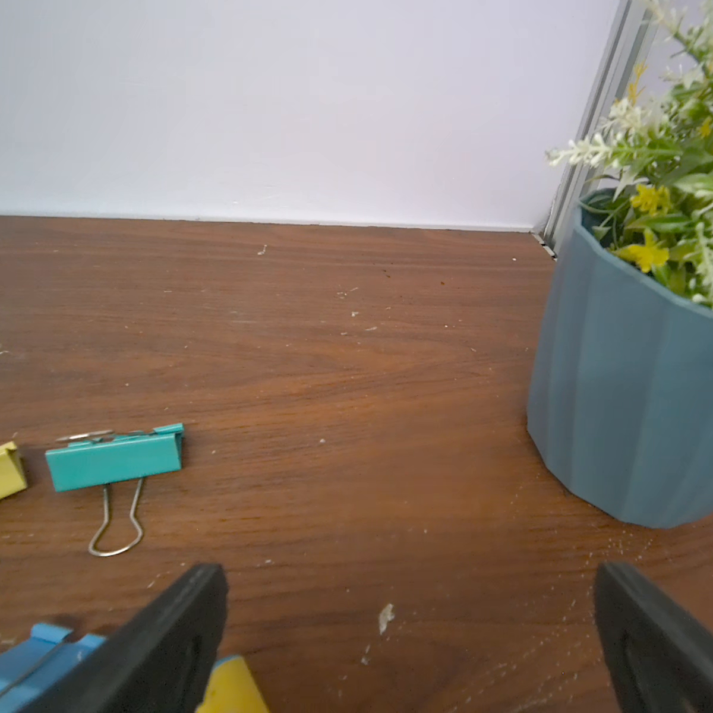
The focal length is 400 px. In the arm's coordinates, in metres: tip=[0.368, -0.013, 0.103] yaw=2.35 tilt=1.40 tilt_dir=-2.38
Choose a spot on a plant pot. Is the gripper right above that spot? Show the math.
Plant pot: at (671, 417)
Where the gripper would land: (372, 707)
Error right in the image ≈ 0.109 m
Error up in the image ≈ 0.069 m
Image right, in the arm's axes = (cos(yaw), sin(yaw)) = (cos(2.35), sin(2.35)) = (-0.703, 0.711)
Image up, in the arm's axes = (-sin(yaw), cos(yaw)) = (-0.711, -0.703)
Move = error right × image right + error up × image up = 0.109 × (-0.703, 0.711) + 0.069 × (-0.711, -0.703) = (-0.126, 0.029) m
New position = tip + move = (0.368, -0.013) + (-0.126, 0.029) = (0.242, 0.016) m
Length of the move = √((-0.126)² + 0.029²) = 0.129 m
Lined up (within 0.02 m)? 0.129 ≥ 0.02, so no
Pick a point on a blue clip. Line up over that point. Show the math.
Blue clip: at (5, 681)
Where the gripper would land: (372, 707)
Error right in the image ≈ -0.119 m
Error up in the image ≈ -0.001 m
Image right, in the arm's axes = (cos(yaw), sin(yaw)) = (cos(2.35), sin(2.35)) = (-0.703, 0.711)
Image up, in the arm's axes = (-sin(yaw), cos(yaw)) = (-0.711, -0.703)
Move = error right × image right + error up × image up = -0.119 × (-0.703, 0.711) + (-0.001) × (-0.711, -0.703) = (0.084, -0.084) m
New position = tip + move = (0.368, -0.013) + (0.084, -0.084) = (0.452, -0.097) m
Length of the move = √(0.084² + (-0.084)²) = 0.119 m
Lined up already (within 0.02 m)? 0.119 ≥ 0.02, so no
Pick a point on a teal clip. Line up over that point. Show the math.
Teal clip: at (100, 458)
Where the gripper would land: (372, 707)
Error right in the image ≈ -0.137 m
Error up in the image ≈ 0.082 m
Image right, in the arm's axes = (cos(yaw), sin(yaw)) = (cos(2.35), sin(2.35)) = (-0.703, 0.711)
Image up, in the arm's axes = (-sin(yaw), cos(yaw)) = (-0.711, -0.703)
Move = error right × image right + error up × image up = -0.137 × (-0.703, 0.711) + 0.082 × (-0.711, -0.703) = (0.038, -0.155) m
New position = tip + move = (0.368, -0.013) + (0.038, -0.155) = (0.406, -0.168) m
Length of the move = √(0.038² + (-0.155)²) = 0.160 m
Lined up already (within 0.02 m)? 0.160 ≥ 0.02, so no
